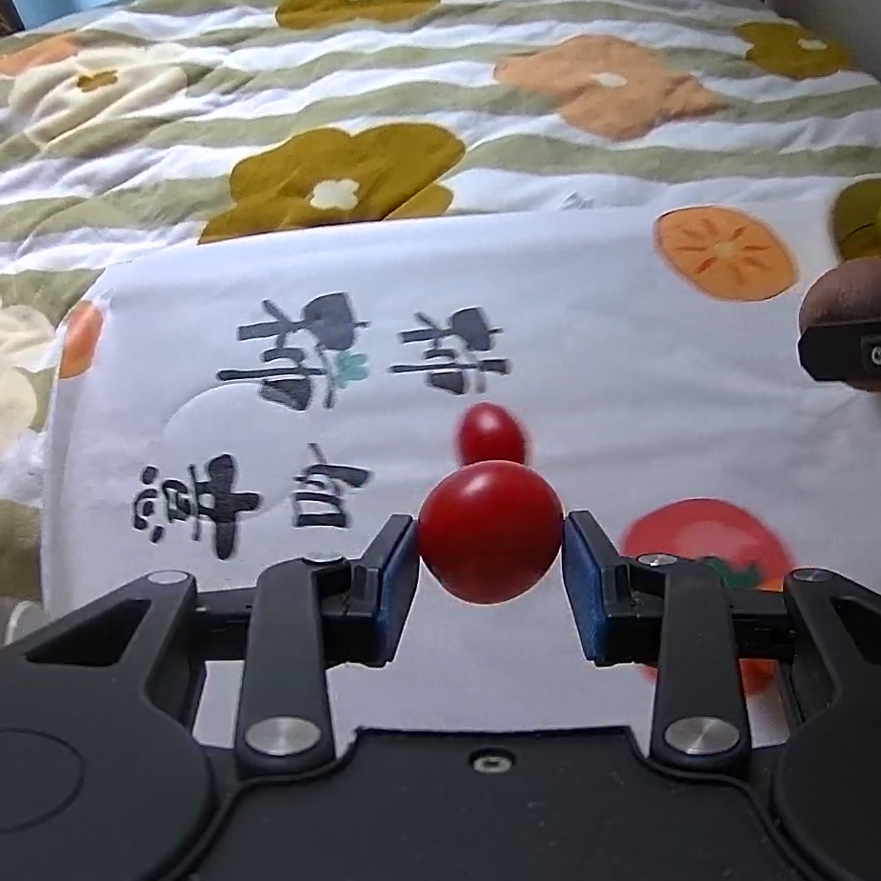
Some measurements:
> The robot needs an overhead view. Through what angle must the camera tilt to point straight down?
roughly 35°
